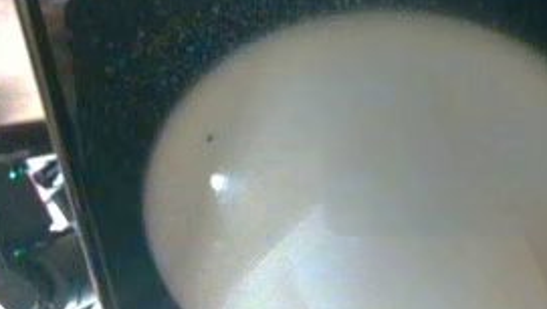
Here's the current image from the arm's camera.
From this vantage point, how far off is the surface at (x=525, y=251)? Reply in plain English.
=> Along the camera's viewing axis, the surface at (x=525, y=251) is 7.4 cm out.
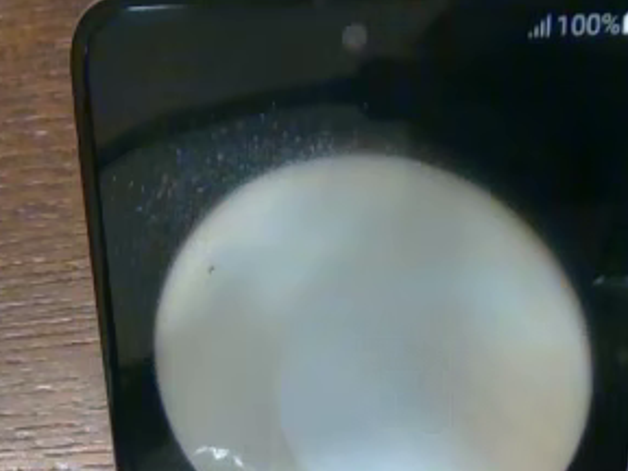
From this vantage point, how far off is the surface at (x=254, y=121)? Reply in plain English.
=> Along the camera's viewing axis, the surface at (x=254, y=121) is 8.8 cm out.
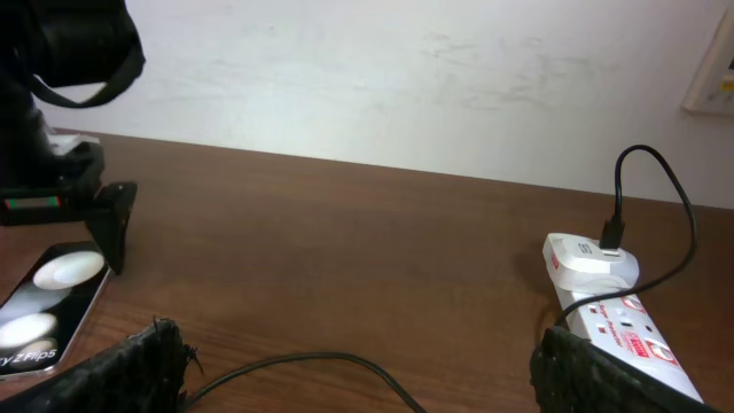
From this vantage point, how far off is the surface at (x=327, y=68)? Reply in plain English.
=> Along the camera's viewing axis, the surface at (x=327, y=68) is 58.4 cm out.
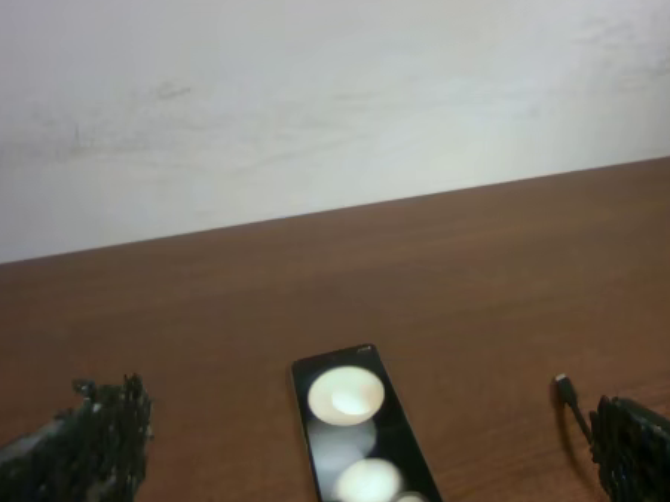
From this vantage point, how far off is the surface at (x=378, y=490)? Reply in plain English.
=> Along the camera's viewing axis, the surface at (x=378, y=490) is 29.4 cm out.
